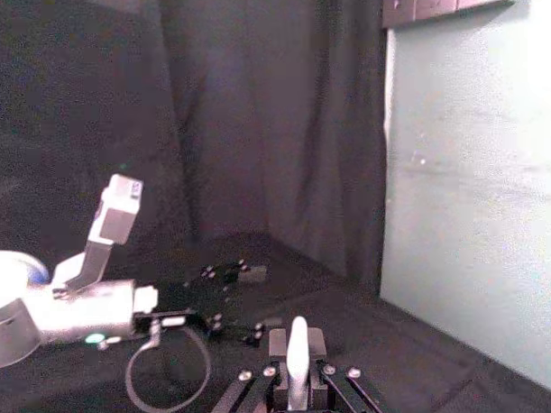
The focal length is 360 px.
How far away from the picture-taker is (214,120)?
2.607 ft

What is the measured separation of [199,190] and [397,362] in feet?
1.837

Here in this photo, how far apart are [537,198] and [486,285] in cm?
21.4

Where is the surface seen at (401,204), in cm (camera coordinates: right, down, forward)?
(31.8, -0.6, 89.9)

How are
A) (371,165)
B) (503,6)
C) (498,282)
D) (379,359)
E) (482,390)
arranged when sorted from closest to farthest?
(482,390), (379,359), (503,6), (498,282), (371,165)

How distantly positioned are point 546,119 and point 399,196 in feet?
1.138

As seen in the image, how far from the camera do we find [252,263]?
0.739 m

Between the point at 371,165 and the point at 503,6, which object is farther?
the point at 371,165

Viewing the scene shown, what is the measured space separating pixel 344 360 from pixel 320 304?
131mm

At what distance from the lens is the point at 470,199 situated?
2.464ft

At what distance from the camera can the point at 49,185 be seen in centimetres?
69.7

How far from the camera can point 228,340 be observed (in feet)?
1.193

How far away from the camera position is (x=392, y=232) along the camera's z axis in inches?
36.98

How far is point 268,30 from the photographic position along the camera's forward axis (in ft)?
2.512

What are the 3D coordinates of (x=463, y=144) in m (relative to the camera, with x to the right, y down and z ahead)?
(0.391, -0.129, 0.741)

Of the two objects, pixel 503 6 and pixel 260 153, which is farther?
pixel 260 153

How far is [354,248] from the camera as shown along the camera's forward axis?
95.4 cm

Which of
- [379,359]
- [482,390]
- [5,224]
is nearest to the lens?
[482,390]

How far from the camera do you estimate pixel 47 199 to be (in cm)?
70.3

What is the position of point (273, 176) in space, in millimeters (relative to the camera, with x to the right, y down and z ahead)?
(-5, -76, 895)

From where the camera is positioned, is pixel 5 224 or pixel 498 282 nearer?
pixel 5 224

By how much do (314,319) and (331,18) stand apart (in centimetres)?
64.1

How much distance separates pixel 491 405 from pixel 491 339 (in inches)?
17.93
